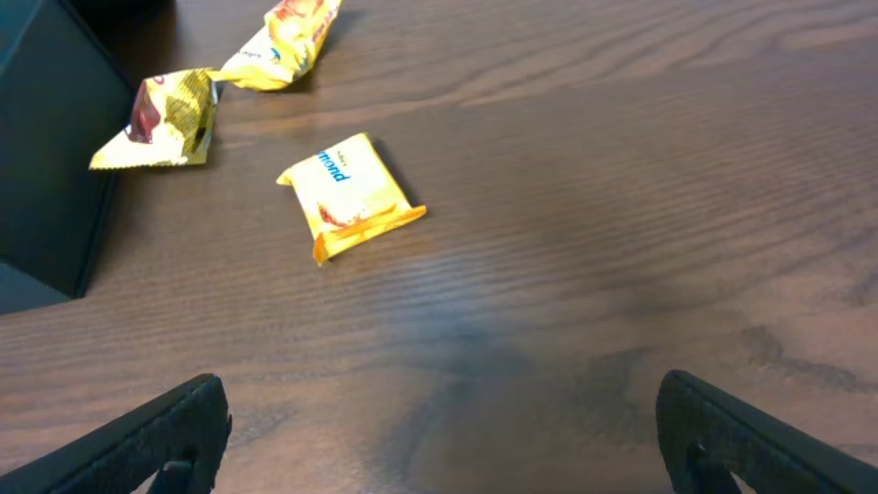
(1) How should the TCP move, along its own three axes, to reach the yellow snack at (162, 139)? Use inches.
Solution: Approximately 6.4 inches to the left, 0.8 inches up and 7.4 inches forward.
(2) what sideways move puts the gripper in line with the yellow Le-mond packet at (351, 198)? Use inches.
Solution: Something like 1.7 inches to the left.
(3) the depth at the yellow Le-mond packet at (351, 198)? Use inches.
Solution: It's 9.0 inches away.
